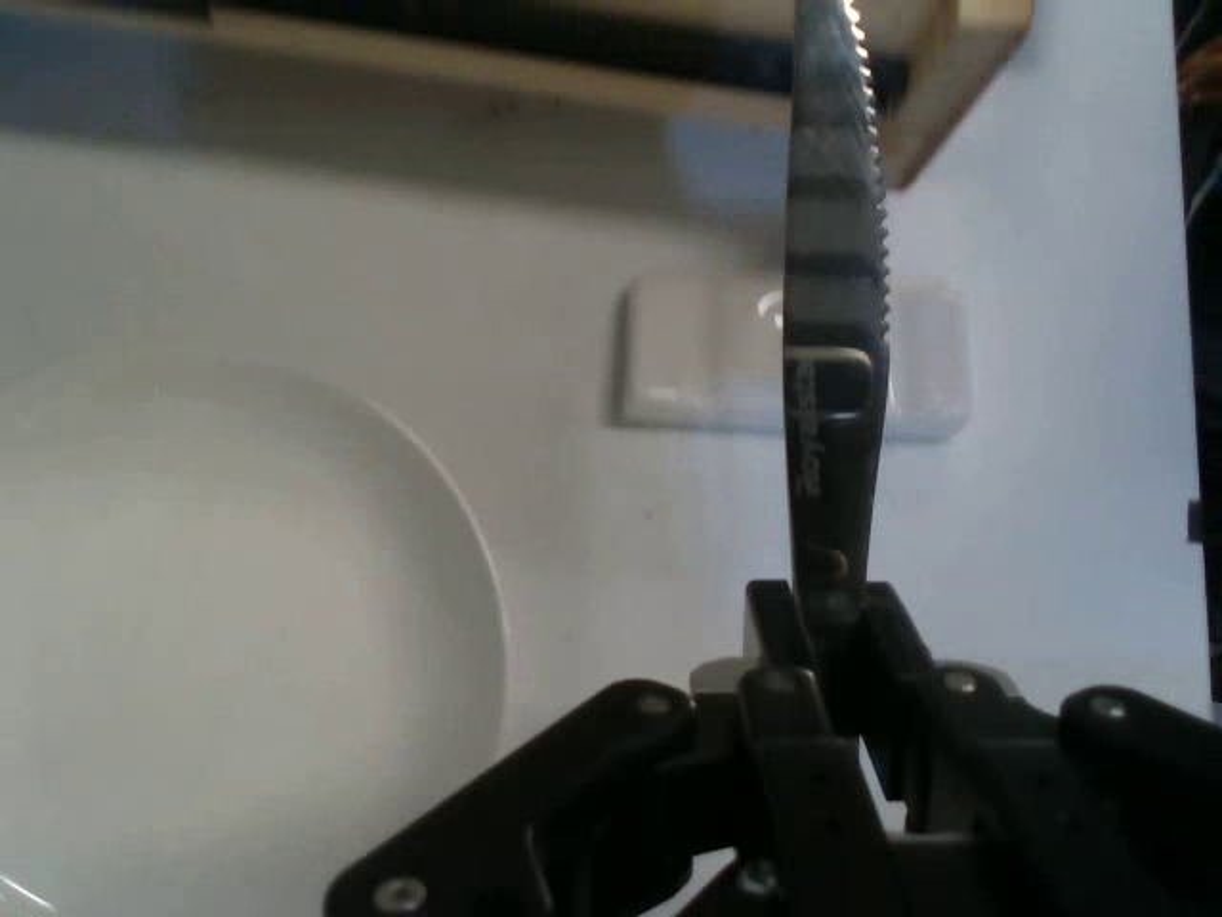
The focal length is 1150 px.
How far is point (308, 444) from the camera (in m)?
0.33
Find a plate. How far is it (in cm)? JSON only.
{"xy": [252, 644], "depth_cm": 32.8}
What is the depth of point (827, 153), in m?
0.17
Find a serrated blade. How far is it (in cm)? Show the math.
Location: (833, 220)
Endpoints: (785, 313), (884, 313)
Apparent span = 884 - 785 = 99 px
Physical span ≈ 1.4 cm
Distance = focal length · physical span / apparent span = 1150 · 1.4 / 99 = 16.3 cm
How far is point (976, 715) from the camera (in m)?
0.13
